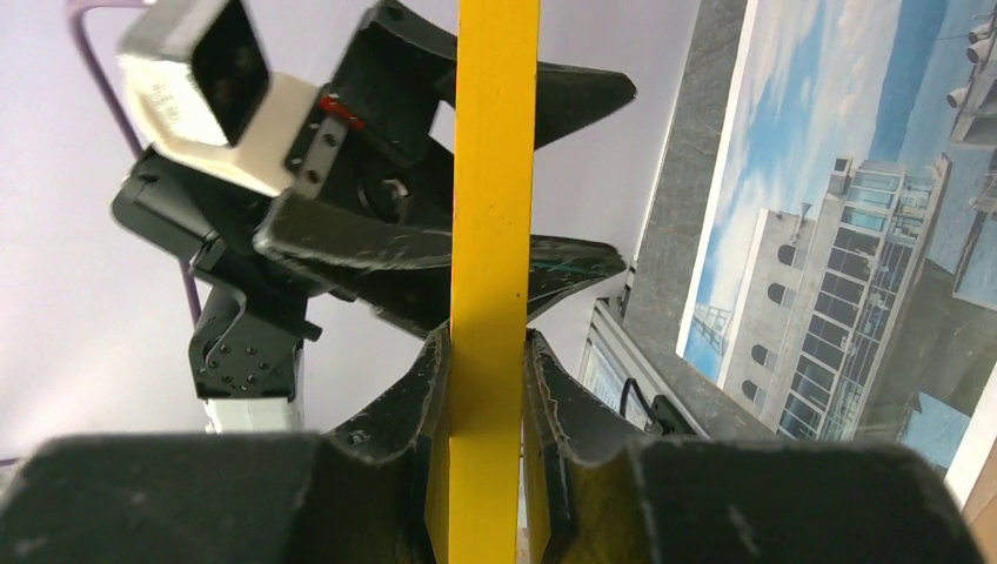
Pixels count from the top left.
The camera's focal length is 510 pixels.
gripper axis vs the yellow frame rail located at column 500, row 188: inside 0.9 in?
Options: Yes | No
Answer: No
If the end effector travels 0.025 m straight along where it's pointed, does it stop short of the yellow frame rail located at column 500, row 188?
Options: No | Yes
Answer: No
